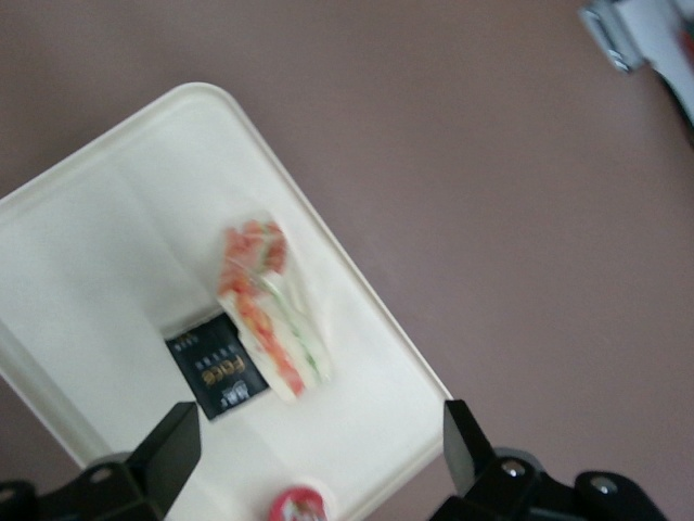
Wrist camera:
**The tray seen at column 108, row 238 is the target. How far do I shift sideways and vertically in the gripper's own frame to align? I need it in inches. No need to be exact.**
The in-plane displacement from the gripper axis to the tray seen at column 108, row 238 amounts to 7 inches to the left and 2 inches up.

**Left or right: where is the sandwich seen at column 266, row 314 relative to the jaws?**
Left for the sandwich seen at column 266, row 314.

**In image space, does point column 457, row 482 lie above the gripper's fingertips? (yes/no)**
No.

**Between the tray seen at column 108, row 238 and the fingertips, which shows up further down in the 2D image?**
In the 2D image, the fingertips appear further down.

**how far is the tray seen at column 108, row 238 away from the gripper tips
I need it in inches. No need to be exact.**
Approximately 11 inches.

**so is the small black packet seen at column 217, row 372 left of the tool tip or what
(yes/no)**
yes

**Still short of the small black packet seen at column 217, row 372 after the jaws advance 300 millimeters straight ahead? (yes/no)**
no

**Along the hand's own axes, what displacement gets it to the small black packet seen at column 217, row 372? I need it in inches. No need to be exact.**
Move 4 inches to the left, 2 inches down and 6 inches forward.

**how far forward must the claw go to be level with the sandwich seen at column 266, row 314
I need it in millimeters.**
It's 181 millimeters.

